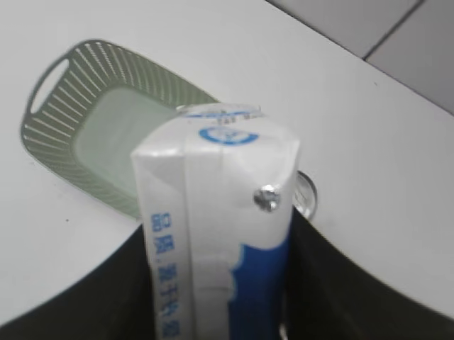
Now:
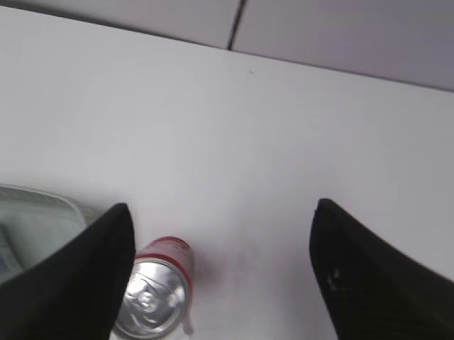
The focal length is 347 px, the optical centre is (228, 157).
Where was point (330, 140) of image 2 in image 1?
[431, 167]
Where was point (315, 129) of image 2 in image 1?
[422, 153]
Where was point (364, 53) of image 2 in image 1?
out of view
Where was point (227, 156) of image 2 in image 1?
[343, 144]
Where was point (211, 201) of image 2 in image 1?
[318, 172]
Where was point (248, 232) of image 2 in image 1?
[337, 208]
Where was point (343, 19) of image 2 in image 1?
out of view
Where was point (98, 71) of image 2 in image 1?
[272, 44]
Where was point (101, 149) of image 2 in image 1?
[253, 100]
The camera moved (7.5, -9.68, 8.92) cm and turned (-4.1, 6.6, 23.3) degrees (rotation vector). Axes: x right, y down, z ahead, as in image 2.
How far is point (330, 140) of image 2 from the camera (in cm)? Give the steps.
Match in image 1: (431, 167)
Lens distortion: small
Without the rotation = (431, 167) rotated by (4.1, -6.6, -23.3) degrees = (366, 73)
Shift in y = 73 - 140 = -67 px
Pixels from centre = 73 - 157 = -84 px
Depth = (focal length * move down - pixels from centre * move ahead) / shift = (347 * (-9.68) - (-84) * 8.92) / (-67) = (-3358.96 - (-749.28)) / (-67) = -2609.68 / (-67) = 39.0 cm
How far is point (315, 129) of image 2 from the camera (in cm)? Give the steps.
Match in image 1: (422, 153)
Lens distortion: small
Without the rotation = (422, 153) rotated by (4.1, -6.6, -23.3) degrees = (354, 64)
Shift in y = 64 - 129 = -65 px
Pixels from centre = 64 - 157 = -93 px
Depth = (focal length * move down - pixels from centre * move ahead) / shift = (347 * (-9.68) - (-93) * 8.92) / (-65) = (-3358.96 - (-829.56)) / (-65) = -2529.4 / (-65) = 38.9 cm
